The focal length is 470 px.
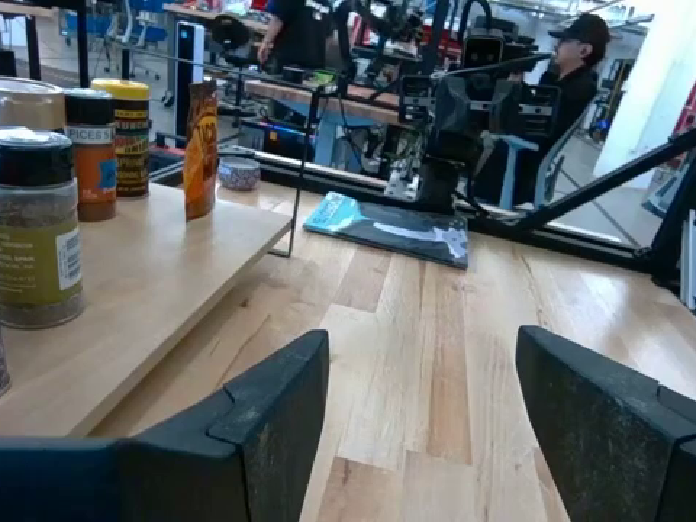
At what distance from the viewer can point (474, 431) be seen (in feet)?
1.103

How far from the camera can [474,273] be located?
23.11 inches

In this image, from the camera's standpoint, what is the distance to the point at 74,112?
382mm

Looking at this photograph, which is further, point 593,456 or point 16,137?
point 16,137

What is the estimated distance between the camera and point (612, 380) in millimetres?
72

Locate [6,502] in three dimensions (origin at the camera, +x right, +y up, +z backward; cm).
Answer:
(-2.6, -1.9, -3.8)

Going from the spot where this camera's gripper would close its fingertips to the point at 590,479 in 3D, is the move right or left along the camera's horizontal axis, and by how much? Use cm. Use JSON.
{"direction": "right", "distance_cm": 2.2}

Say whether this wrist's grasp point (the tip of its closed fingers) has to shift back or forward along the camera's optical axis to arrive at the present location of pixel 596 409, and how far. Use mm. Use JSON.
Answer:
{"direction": "back", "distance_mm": 38}

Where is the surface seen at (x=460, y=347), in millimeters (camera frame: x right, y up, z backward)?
(105, -80, -432)

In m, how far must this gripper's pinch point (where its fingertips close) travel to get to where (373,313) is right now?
0.351

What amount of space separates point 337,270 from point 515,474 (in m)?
0.287

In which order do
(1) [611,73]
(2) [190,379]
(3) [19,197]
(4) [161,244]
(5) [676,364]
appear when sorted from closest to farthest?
(3) [19,197] → (2) [190,379] → (4) [161,244] → (5) [676,364] → (1) [611,73]

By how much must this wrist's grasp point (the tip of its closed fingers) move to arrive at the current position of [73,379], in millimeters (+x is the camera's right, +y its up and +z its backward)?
(-164, -44, -151)

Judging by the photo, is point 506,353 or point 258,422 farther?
point 506,353

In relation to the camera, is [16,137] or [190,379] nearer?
[16,137]

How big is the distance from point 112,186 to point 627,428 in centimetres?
45.4

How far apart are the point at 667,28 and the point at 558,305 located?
4118 mm

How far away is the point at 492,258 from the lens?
64.4 cm

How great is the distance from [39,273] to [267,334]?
17.3cm

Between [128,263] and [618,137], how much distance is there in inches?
170.26

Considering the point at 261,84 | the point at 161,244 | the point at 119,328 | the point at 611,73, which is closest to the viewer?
the point at 119,328

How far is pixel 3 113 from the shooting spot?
0.324 m

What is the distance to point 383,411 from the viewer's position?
342 millimetres

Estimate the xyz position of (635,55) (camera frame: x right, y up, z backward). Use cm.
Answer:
(243.4, 173.5, -380.6)

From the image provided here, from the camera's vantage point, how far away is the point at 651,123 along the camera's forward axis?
11.770ft

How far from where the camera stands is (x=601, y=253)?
71.2 centimetres

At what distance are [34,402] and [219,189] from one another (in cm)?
50.2
